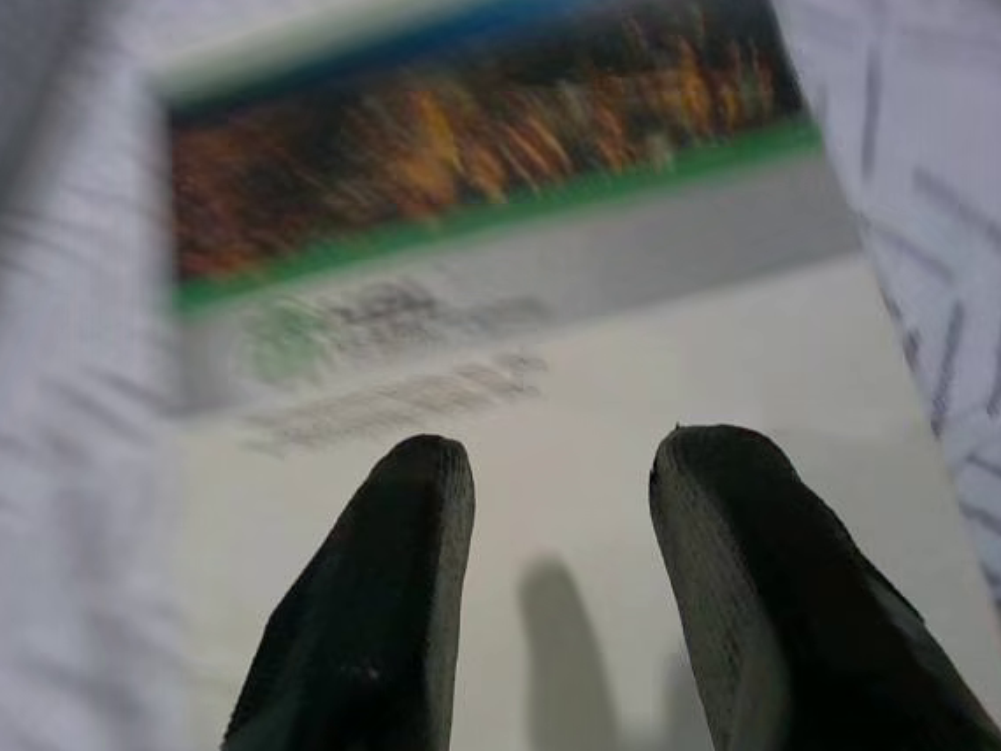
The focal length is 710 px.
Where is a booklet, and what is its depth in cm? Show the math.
Pixel: (531, 223)
Endpoints: (182, 442), (906, 375)
Span in the image = √((906 - 182)² + (442 - 375)²) = 727 px
Physical span ≈ 17.5 cm
Distance = focal length · physical span / span in the image = 710 · 17.5 / 727 = 17.1 cm
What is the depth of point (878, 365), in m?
0.16
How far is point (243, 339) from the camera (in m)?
0.19
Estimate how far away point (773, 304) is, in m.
0.17
